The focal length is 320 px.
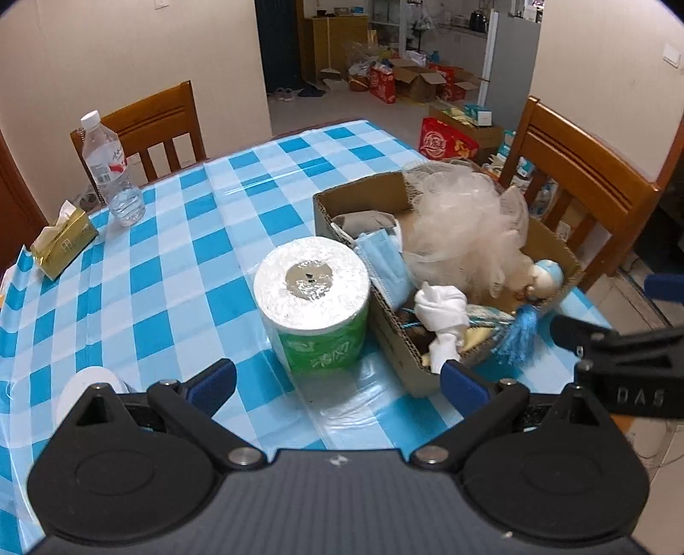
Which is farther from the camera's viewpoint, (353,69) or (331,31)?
(353,69)

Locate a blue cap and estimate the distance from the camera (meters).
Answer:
(545,275), 0.305 meters

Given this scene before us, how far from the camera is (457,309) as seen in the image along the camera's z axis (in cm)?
25.9

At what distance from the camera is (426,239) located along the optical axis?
0.290 meters

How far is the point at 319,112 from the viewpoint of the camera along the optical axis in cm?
252.3

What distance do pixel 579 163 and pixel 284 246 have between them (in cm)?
64.4

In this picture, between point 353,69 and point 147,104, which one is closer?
point 147,104

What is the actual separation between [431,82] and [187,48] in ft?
7.224

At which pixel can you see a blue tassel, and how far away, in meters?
[519, 337], 0.242 meters

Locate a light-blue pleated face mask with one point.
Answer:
(384, 265)

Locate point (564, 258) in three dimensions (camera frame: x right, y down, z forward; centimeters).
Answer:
(27.2, -3.3, 31.4)

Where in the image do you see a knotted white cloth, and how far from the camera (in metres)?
(440, 311), 0.254 metres

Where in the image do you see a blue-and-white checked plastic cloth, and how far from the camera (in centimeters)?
(179, 265), 40.2 centimeters

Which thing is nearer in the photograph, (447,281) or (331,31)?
(447,281)

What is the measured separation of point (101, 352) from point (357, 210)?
1.254 feet

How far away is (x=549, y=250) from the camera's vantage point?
33.4cm

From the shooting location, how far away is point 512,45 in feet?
4.314

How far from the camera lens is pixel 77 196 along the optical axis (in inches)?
57.35

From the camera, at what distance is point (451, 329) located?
0.251 meters

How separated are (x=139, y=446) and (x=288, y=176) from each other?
52.7 centimetres

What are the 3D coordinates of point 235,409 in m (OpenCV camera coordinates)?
(-0.101, 0.120, 0.282)

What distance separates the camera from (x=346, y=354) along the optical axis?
11.07 inches

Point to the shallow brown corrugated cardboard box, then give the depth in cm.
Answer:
(402, 341), 25.2 cm
